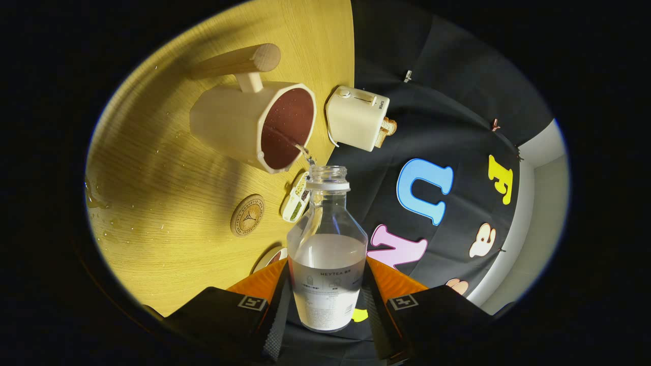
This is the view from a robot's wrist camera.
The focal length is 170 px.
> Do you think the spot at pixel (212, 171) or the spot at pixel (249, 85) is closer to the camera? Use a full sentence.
Of the spot at pixel (212, 171) and the spot at pixel (249, 85), nearest the camera position is the spot at pixel (249, 85).
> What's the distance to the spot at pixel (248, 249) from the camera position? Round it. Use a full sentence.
As far as I can tell, the spot at pixel (248, 249) is 28 centimeters from the camera.
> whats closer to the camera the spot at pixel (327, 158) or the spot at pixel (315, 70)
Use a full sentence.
When the spot at pixel (327, 158) and the spot at pixel (315, 70) are compared by distance to the camera, the closer is the spot at pixel (315, 70).
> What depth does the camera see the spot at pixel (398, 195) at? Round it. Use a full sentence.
The spot at pixel (398, 195) has a depth from the camera of 71 centimeters.
